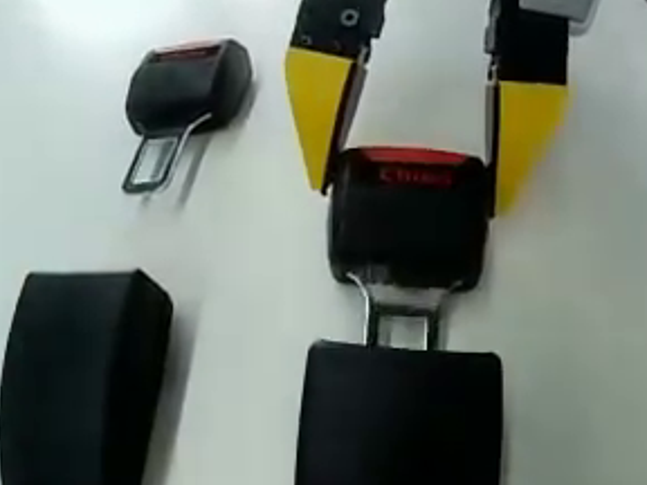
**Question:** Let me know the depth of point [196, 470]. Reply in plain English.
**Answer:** 12.7cm.

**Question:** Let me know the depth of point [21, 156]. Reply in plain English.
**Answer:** 21.9cm.

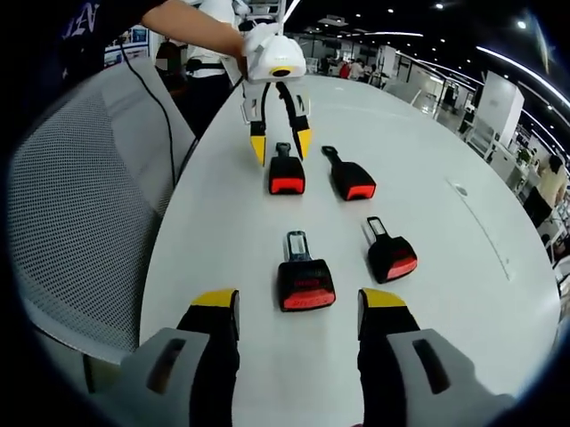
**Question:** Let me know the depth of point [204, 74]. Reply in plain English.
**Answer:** 84.1cm.

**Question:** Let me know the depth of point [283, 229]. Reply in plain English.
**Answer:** 23.6cm.

